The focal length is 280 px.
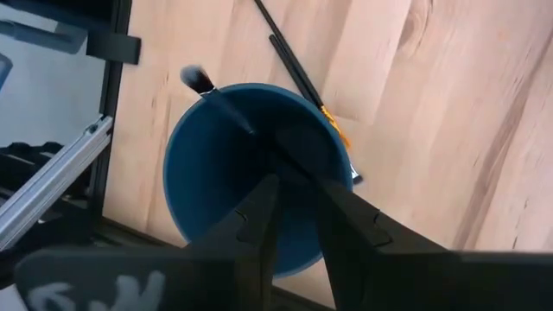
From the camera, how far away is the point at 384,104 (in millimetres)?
212

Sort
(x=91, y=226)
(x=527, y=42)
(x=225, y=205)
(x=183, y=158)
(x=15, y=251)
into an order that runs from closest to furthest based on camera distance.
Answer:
1. (x=183, y=158)
2. (x=225, y=205)
3. (x=527, y=42)
4. (x=15, y=251)
5. (x=91, y=226)

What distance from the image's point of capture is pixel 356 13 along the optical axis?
0.209 metres

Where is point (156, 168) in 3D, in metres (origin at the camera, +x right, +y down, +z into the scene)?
(-0.114, 0.011, 0.271)

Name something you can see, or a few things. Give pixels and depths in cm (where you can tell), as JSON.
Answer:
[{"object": "blue cup", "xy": [194, 185], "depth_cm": 13.2}, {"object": "brush", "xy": [217, 99]}]

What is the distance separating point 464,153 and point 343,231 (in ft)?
0.577

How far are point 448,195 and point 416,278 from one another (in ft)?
0.643

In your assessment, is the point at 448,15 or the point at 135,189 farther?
the point at 135,189

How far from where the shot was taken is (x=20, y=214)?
0.234m

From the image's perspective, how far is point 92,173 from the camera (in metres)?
0.289

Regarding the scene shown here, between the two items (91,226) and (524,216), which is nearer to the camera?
(524,216)

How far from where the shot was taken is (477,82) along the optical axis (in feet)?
0.639

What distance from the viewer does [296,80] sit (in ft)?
0.731

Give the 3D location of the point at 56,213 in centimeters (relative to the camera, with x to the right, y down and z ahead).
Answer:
(-21.3, 5.5, 27.0)

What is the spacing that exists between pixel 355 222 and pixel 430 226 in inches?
7.08

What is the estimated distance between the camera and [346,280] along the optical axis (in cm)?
7.4

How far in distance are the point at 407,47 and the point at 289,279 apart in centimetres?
21.2

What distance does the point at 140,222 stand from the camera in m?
0.283
